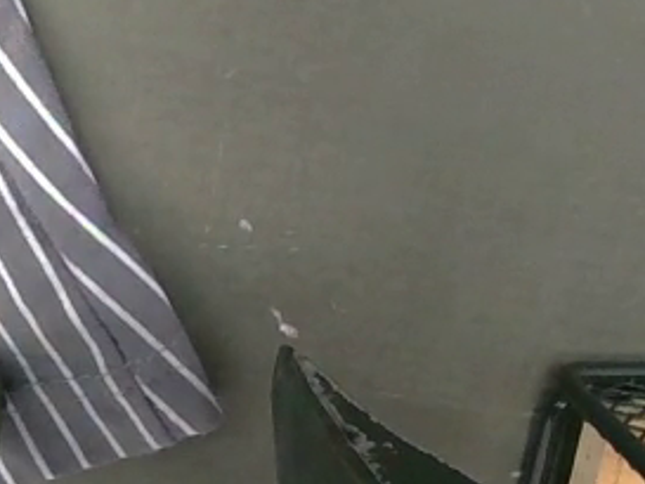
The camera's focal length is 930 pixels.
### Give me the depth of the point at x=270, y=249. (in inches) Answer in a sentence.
The camera sees the point at x=270, y=249 at a depth of 5.9in.

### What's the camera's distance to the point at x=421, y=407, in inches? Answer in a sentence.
The camera's distance to the point at x=421, y=407 comes out to 6.6in.

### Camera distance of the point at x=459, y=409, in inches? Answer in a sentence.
In this image, the depth of the point at x=459, y=409 is roughly 6.6in.

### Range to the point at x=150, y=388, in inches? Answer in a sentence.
As far as I can tell, the point at x=150, y=388 is 6.0in from the camera.

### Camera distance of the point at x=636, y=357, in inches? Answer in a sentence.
The point at x=636, y=357 has a depth from the camera of 6.8in.

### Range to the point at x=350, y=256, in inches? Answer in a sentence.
The z-distance from the camera to the point at x=350, y=256 is 6.0in.

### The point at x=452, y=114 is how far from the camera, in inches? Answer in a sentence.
In camera coordinates, the point at x=452, y=114 has a depth of 5.8in.

